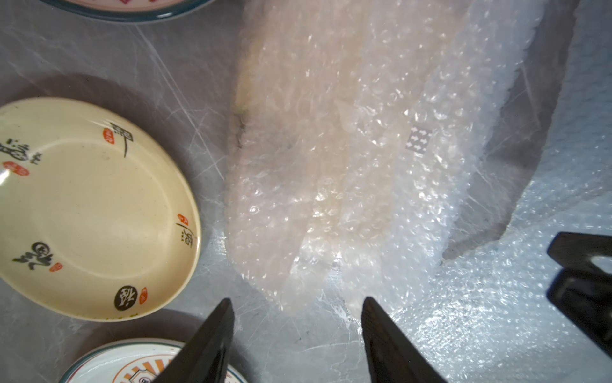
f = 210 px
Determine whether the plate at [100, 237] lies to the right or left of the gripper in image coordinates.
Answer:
Left.
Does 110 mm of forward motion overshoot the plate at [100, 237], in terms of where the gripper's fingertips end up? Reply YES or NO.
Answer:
YES.
